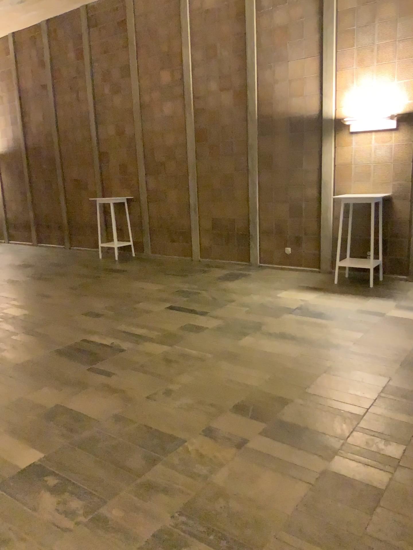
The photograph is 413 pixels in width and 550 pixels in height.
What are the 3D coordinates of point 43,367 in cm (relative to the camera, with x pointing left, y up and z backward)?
(134, -82, -378)

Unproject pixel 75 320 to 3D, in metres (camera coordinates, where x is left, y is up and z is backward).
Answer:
(1.39, -0.55, -4.88)

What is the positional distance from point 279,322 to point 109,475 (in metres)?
2.68

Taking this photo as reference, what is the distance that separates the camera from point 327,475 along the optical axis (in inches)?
91.6

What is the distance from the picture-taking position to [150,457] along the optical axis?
2.52m

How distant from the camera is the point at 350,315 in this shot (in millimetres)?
4828

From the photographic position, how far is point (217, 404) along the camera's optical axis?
10.1 ft

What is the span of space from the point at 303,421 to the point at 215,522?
999mm

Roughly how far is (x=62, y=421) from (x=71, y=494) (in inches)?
29.1

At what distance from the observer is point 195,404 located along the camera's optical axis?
10.1 ft

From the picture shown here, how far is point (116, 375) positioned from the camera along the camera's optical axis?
11.7 feet

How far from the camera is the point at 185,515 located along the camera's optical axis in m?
2.06

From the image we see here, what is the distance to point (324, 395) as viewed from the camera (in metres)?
3.13

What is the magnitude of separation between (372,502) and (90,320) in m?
3.45

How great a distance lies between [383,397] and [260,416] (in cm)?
86

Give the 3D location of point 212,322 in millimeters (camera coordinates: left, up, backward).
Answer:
(-77, -557, -4770)

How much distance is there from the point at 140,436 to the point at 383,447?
139 centimetres

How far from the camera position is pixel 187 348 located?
161 inches
